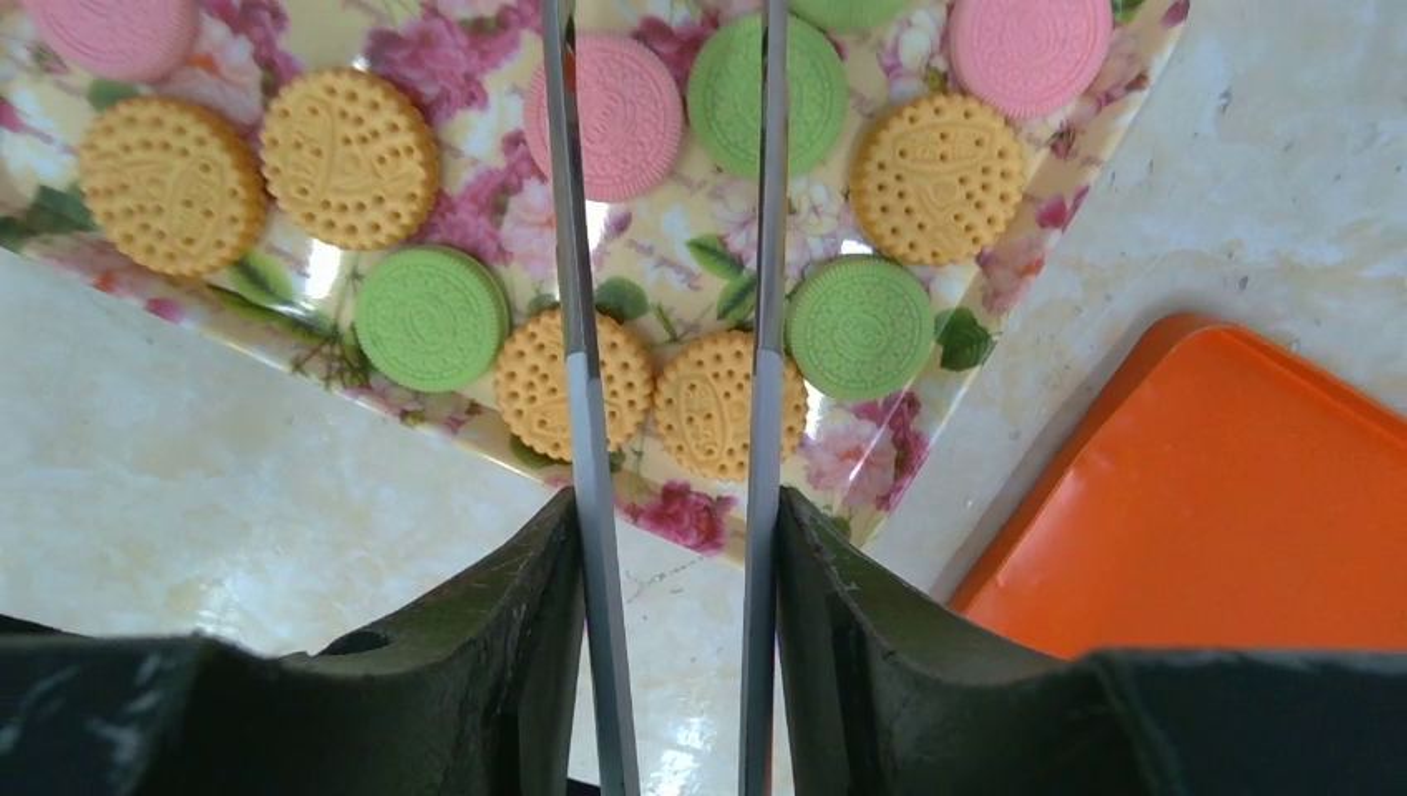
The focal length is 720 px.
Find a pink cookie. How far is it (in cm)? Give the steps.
Location: (1027, 42)
Endpoints: (953, 59), (1102, 59)
Apparent span = 1102 - 953 = 149 px
Actual span ≈ 4.2 cm
Depth = focal length × actual span / apparent span = 720 × 4.2 / 149 = 20.3 cm
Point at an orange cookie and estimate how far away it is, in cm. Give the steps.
Location: (349, 141)
Endpoints: (341, 68), (359, 249)
Apparent span = √((359 - 341)² + (249 - 68)²) = 182 px
Actual span ≈ 4.8 cm
Depth = focal length × actual span / apparent span = 720 × 4.8 / 182 = 19.0 cm
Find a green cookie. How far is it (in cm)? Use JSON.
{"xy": [725, 78], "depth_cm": 19.5}
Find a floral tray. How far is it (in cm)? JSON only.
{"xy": [457, 48], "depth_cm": 19.8}
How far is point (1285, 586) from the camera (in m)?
0.255
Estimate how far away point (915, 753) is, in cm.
5.2
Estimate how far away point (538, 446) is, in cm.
22.2
